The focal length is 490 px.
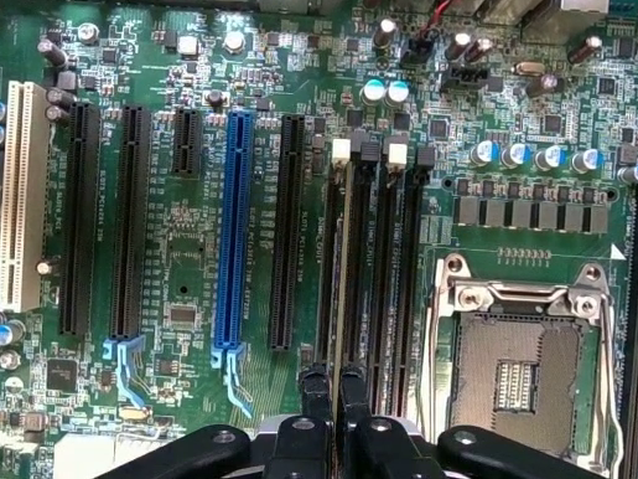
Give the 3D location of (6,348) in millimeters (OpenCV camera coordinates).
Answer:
(-126, 44, 188)

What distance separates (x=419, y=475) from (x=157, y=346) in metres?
0.13

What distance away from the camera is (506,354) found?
0.20 metres

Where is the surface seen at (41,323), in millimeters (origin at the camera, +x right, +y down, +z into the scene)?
(-112, 34, 189)

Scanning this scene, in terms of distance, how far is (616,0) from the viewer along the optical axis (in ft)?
0.65

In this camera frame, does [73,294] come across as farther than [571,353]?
No

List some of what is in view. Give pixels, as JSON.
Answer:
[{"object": "ram", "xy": [341, 282]}]

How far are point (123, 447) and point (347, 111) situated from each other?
159 millimetres

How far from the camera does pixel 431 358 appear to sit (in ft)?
0.64

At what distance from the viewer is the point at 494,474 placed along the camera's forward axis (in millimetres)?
95

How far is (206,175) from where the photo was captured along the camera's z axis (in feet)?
0.63

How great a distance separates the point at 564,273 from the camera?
200 millimetres

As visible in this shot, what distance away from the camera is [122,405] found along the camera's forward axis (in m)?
0.19

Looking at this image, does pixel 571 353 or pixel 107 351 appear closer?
pixel 107 351

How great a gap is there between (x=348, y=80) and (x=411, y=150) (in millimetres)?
38

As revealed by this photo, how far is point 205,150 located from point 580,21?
0.480 feet

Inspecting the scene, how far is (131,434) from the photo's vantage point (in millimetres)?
185
